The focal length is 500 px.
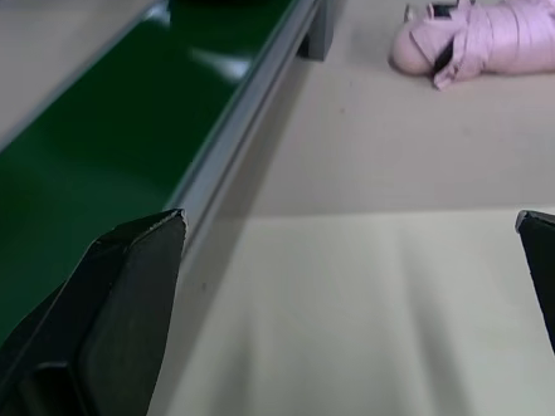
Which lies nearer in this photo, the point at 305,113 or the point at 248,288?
the point at 248,288

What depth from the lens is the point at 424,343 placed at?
0.207 m

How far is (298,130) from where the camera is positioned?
0.324 metres

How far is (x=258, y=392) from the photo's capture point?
195mm

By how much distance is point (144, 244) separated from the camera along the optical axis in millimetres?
82

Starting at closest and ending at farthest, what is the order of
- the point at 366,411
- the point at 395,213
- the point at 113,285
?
the point at 113,285
the point at 366,411
the point at 395,213

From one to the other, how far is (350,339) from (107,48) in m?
0.201

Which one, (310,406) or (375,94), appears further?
(375,94)

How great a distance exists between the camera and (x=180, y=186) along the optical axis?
19.2 cm

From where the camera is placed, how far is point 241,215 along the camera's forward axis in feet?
0.874

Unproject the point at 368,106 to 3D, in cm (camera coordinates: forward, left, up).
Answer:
(34.4, -6.4, 7.2)

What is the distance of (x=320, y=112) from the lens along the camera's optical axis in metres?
0.340

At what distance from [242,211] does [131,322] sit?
195 mm

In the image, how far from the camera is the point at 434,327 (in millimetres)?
213

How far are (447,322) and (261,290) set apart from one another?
0.085 meters

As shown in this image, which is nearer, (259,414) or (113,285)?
(113,285)

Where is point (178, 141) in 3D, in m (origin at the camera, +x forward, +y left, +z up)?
(0.213, 0.042, 0.028)

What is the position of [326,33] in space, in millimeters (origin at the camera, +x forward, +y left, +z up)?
(378, -38, 135)

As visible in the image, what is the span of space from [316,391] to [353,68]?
26.3cm

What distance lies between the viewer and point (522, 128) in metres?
0.320

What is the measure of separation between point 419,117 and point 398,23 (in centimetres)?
14.4

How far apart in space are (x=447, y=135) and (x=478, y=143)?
2.1 centimetres

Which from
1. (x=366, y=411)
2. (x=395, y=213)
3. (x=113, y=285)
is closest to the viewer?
(x=113, y=285)
